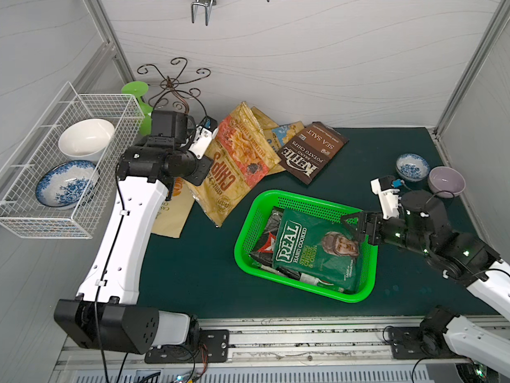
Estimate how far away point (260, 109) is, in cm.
122.0
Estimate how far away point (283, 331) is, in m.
0.782
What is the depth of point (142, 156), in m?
0.485
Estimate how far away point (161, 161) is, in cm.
48.4
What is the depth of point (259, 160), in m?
0.915
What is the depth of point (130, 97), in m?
0.761
